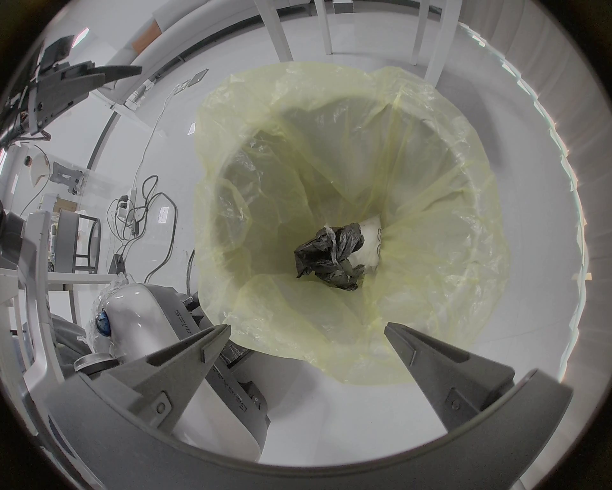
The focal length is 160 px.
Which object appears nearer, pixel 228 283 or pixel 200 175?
pixel 228 283

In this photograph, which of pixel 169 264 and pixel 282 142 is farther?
pixel 169 264

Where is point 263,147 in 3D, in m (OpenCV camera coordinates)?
(-0.040, -0.094, 0.144)

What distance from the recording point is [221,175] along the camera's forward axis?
131 millimetres

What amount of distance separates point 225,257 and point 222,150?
97 mm

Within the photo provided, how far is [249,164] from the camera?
14.4 cm

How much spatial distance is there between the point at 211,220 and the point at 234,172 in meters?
0.049

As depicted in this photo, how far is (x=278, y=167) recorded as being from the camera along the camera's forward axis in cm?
16.4

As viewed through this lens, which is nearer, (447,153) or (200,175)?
(447,153)

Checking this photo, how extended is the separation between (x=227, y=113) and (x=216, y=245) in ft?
0.404

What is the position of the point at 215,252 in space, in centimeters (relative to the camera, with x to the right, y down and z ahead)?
(-7.4, 0.6, 12.6)

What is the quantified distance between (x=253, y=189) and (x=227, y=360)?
27.1 cm

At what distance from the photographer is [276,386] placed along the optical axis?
0.333m

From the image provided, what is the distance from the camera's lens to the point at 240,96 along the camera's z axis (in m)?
0.115

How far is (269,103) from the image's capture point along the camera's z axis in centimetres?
12.2

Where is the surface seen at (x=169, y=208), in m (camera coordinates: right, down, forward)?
(-0.490, -0.132, 0.486)

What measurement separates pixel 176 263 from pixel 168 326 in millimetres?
370

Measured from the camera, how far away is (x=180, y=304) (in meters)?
0.217

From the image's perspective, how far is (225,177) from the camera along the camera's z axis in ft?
0.435

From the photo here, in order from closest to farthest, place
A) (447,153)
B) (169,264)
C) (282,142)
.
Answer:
(447,153)
(282,142)
(169,264)

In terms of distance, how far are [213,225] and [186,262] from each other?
0.425m

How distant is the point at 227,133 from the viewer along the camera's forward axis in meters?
0.127

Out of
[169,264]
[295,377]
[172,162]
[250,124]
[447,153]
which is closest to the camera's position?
[447,153]
